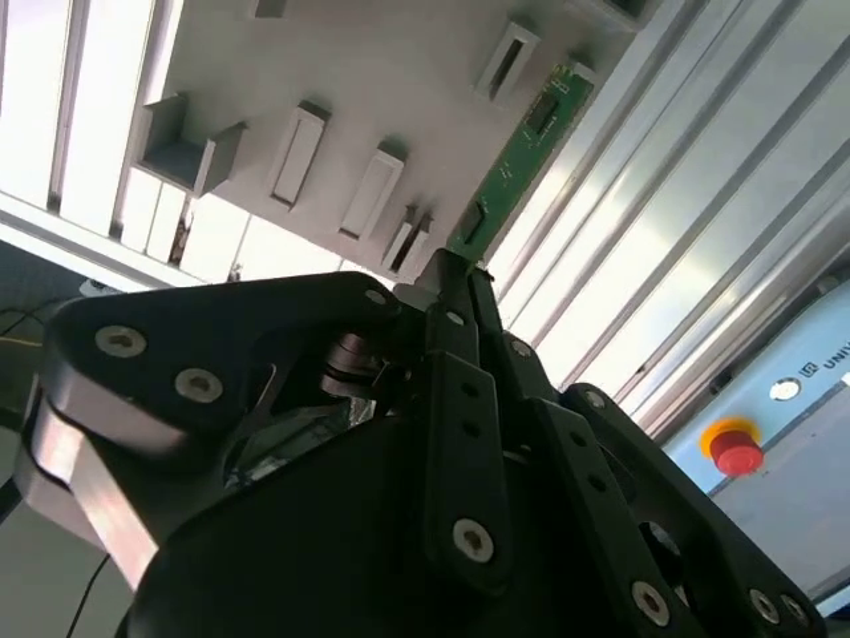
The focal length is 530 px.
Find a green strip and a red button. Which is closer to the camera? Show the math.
Green strip: pixel (559, 103), depth ≈ 16.2 cm
Red button: pixel (736, 455), depth ≈ 33.1 cm
Depths: 16.2 < 33.1
Closer: green strip
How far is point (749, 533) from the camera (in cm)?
40.0
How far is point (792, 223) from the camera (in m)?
0.31
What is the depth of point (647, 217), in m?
0.31
